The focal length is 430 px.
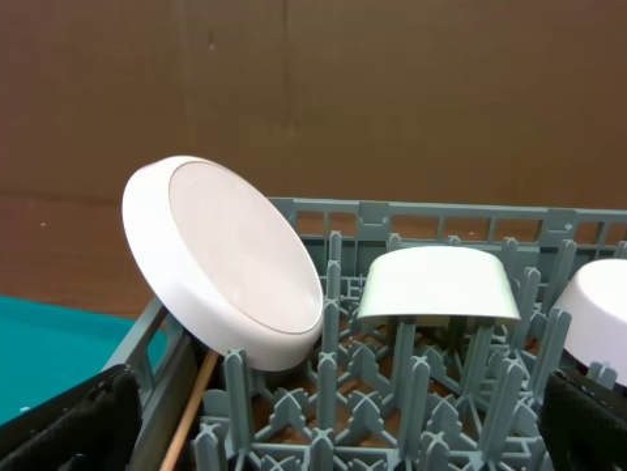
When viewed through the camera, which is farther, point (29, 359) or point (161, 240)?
point (29, 359)

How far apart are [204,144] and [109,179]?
0.18 meters

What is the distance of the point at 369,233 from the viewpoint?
1.438 ft

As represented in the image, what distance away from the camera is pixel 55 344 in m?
0.39

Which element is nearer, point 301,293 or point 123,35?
point 301,293

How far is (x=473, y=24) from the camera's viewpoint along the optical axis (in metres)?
0.51

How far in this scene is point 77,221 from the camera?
636mm

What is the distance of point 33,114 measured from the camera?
2.162 ft

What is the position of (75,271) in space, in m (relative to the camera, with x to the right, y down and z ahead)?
(-0.277, 0.042, 0.510)

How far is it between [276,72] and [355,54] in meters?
0.11

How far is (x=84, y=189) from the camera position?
27.63 inches

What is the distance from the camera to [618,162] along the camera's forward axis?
548 mm

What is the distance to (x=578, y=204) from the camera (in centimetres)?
58.2

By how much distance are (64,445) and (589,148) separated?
649 mm

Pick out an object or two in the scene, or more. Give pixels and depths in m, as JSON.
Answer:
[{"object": "wooden chopstick", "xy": [191, 402], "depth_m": 0.295}]

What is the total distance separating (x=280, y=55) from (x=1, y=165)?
49.4 cm

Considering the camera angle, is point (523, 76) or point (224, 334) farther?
point (523, 76)

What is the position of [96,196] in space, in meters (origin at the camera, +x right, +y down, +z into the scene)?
(-0.350, -0.062, 0.704)
